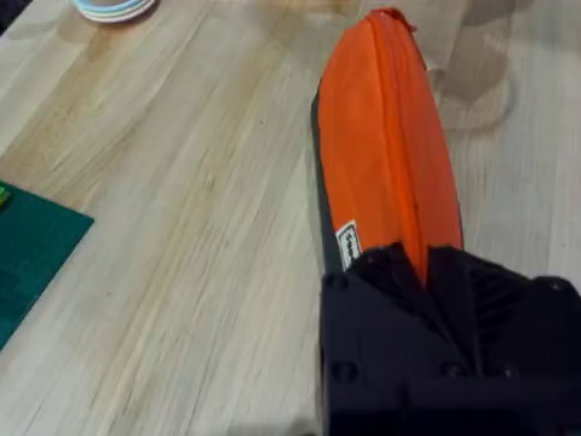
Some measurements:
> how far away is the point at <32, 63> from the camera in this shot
Estimated at 40.9 cm.
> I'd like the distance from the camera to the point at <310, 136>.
Approximately 34.3 cm.
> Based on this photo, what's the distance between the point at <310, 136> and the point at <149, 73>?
Approximately 15.8 cm.
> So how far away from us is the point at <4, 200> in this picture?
The depth is 32.6 cm.
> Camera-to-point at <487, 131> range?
33.0 cm.
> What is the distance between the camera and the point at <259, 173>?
Depth: 33.1 cm.
